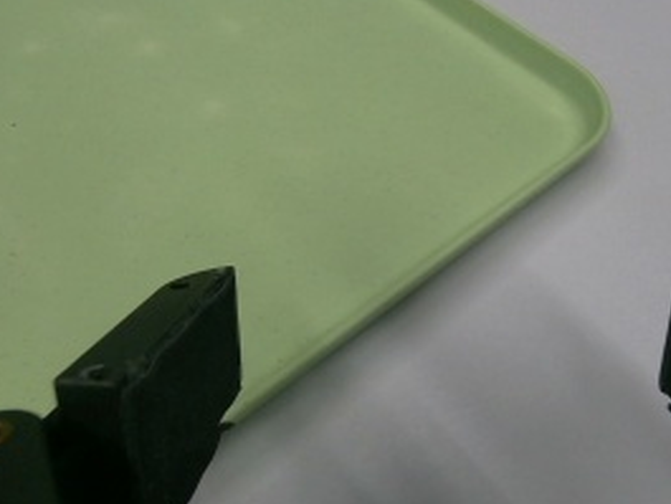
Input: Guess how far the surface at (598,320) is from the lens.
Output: Looking through the camera, the surface at (598,320) is about 16.0 centimeters away.
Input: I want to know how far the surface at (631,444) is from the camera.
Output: From where the picture was taken, the surface at (631,444) is about 13.8 centimeters away.
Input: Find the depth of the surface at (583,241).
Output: From the lens, the surface at (583,241) is about 17.7 centimeters away.
